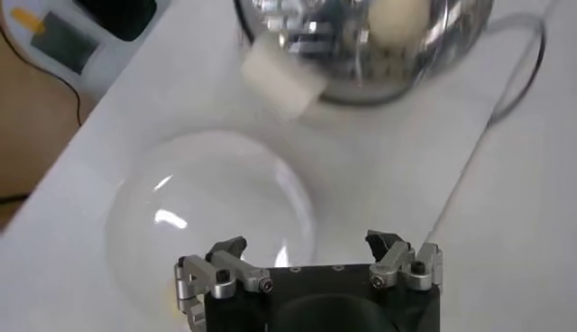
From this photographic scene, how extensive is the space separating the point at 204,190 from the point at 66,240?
21.1 cm

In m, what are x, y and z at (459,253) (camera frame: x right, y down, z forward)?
(0.318, 0.155, 0.558)

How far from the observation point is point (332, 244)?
52.0cm

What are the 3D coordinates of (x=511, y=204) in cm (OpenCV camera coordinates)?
(43.2, 6.4, 57.6)

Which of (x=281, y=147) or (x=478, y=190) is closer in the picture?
(x=281, y=147)

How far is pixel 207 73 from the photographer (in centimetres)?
48.6

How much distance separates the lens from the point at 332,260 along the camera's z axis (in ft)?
1.703

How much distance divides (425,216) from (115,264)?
532mm

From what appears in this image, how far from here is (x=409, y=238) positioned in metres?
0.551

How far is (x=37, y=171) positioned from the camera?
1106 mm

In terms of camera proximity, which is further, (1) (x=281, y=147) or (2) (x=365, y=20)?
(1) (x=281, y=147)

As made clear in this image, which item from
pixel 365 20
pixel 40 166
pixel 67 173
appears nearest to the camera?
pixel 365 20

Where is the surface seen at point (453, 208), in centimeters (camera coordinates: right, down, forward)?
(30.8, 7.0, 55.9)

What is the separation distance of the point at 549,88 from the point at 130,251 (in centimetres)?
82.8

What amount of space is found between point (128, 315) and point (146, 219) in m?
0.147

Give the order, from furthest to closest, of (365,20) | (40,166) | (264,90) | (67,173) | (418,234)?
(40,166), (418,234), (67,173), (365,20), (264,90)

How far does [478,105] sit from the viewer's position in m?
0.568

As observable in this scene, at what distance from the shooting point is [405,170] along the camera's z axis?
0.553 meters

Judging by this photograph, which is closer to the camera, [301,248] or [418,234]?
[301,248]

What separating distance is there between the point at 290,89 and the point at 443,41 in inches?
7.92

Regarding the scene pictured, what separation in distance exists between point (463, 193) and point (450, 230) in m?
0.075

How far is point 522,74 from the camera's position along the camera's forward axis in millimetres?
575

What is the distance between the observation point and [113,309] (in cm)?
44.4
